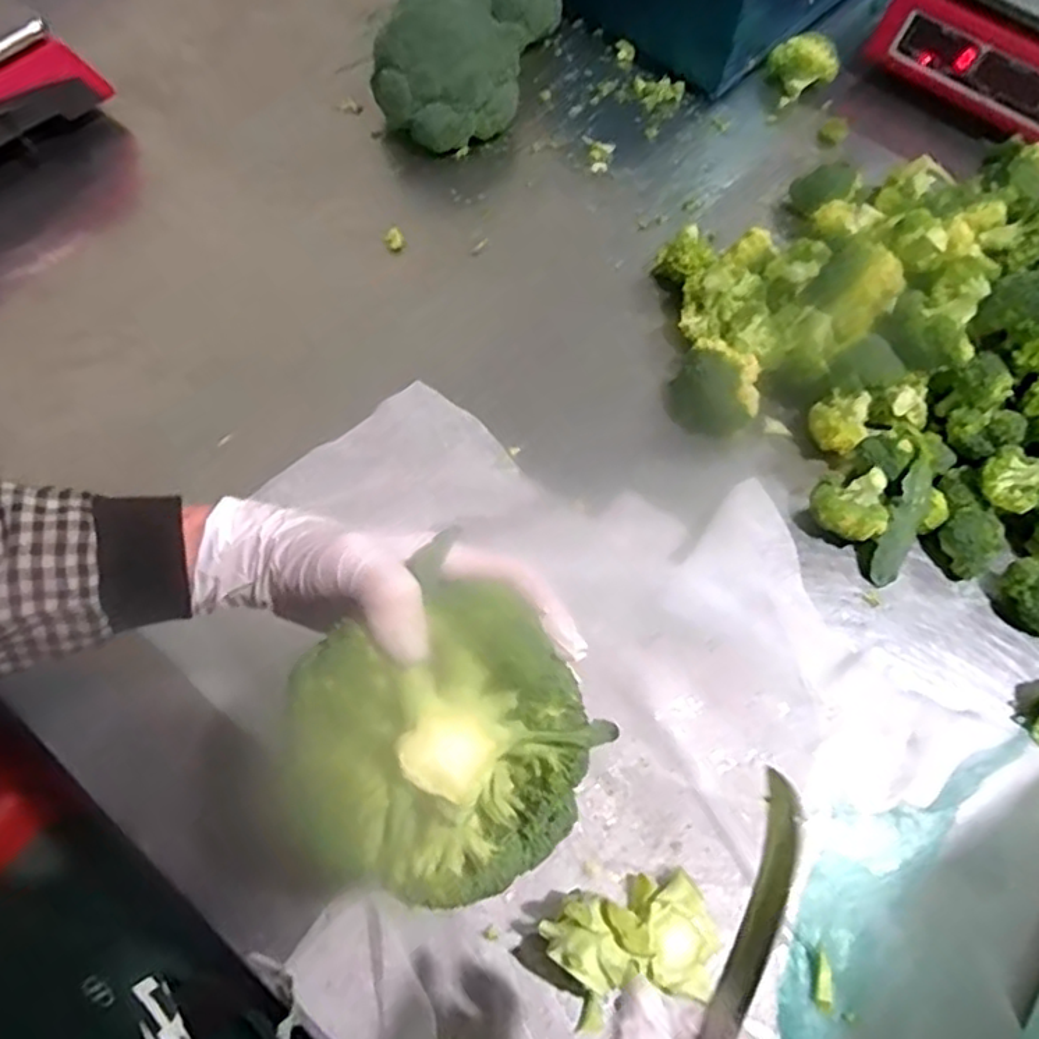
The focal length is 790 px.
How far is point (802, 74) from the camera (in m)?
0.77
